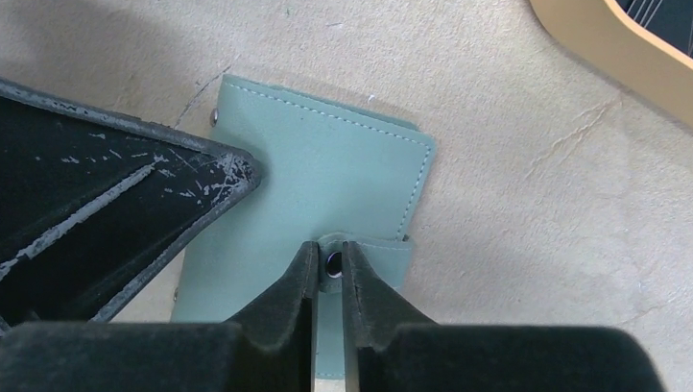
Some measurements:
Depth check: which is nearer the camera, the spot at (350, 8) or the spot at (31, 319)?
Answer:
spot at (31, 319)
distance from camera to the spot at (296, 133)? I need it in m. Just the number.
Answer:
0.146
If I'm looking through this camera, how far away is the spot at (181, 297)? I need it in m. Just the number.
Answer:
0.162
